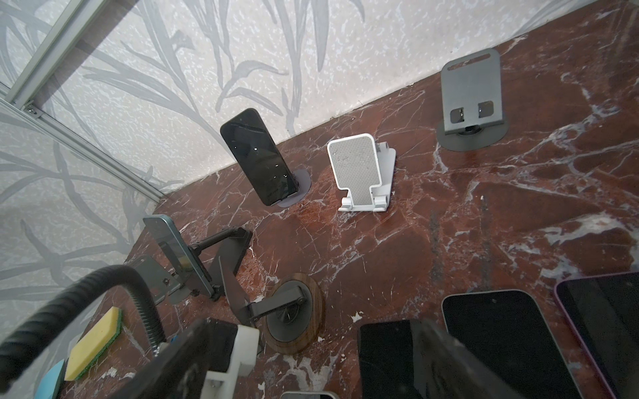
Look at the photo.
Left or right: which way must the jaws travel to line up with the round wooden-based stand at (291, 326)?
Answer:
left
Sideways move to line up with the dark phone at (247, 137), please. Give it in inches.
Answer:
left 3.8
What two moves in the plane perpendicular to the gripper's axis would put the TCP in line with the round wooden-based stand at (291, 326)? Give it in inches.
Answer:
left 0.9 and down 6.7
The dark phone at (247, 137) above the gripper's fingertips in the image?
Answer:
yes
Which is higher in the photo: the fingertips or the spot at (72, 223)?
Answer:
the spot at (72, 223)
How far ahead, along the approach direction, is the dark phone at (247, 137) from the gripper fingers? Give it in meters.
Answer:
0.303
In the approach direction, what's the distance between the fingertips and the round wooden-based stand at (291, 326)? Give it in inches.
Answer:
4.9
